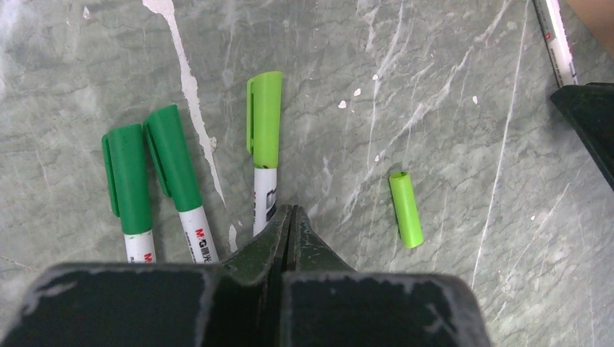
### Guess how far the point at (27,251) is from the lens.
Approximately 4.6 inches

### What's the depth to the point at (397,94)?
Approximately 6.7 inches

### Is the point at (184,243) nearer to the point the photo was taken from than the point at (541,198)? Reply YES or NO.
YES

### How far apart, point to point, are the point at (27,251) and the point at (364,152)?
Approximately 5.9 inches

